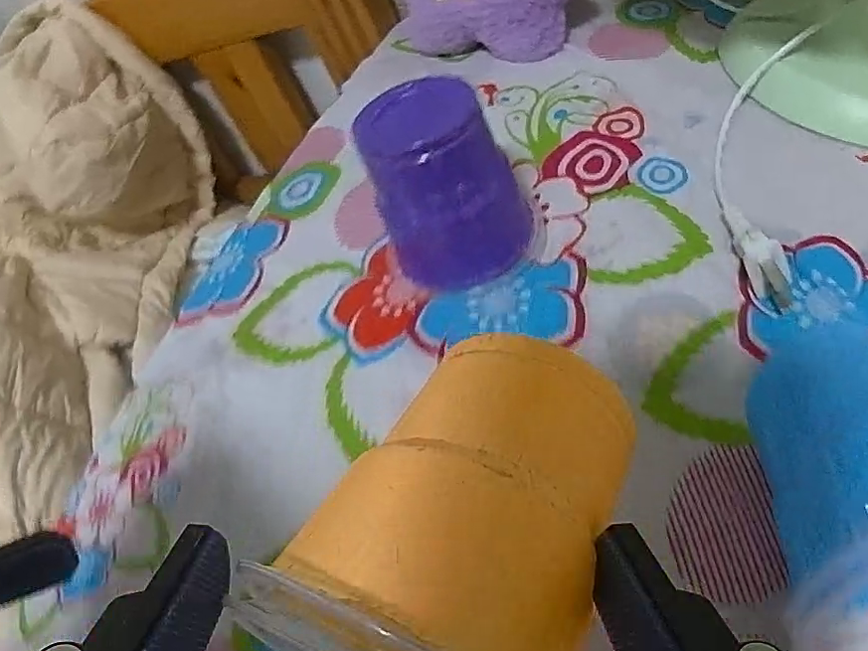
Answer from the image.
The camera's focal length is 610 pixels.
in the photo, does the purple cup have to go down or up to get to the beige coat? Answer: down
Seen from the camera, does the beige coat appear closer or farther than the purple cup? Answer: farther
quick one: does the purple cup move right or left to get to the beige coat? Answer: left
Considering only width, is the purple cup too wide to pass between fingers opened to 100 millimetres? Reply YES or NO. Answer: NO
